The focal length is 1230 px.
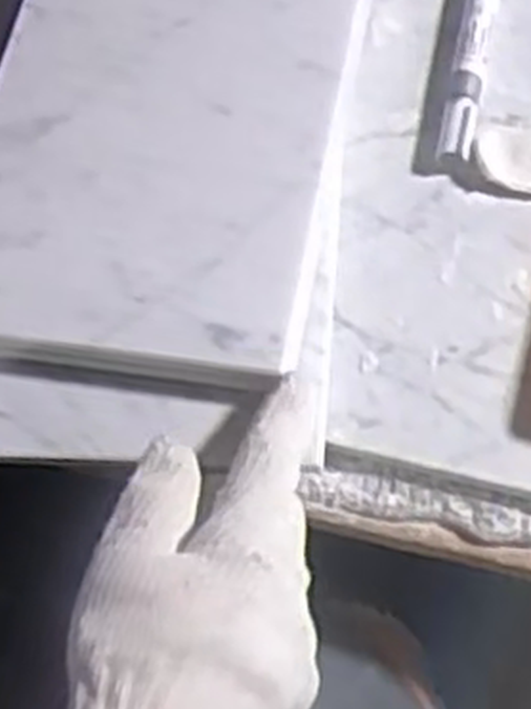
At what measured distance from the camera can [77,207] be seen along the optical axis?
0.525 metres

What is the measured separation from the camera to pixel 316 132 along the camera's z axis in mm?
522

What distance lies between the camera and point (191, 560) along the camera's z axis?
16.52 inches

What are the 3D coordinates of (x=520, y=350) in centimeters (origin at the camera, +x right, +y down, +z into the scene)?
(10.5, -0.2, 50.2)

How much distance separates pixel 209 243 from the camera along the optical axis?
50.6 cm

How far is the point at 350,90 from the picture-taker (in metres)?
0.552

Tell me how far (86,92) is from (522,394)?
23.0 cm

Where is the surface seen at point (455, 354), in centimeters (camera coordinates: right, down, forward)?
(7.8, 0.0, 50.4)

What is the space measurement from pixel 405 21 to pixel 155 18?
0.119 meters

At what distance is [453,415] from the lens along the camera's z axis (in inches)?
19.51

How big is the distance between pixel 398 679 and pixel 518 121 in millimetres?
254

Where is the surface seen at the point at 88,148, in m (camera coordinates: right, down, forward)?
(-0.075, -0.088, 0.534)

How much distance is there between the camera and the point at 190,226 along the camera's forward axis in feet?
1.681

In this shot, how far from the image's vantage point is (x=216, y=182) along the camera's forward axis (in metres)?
0.519

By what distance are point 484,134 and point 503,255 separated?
61 mm

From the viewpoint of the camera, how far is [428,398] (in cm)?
49.9
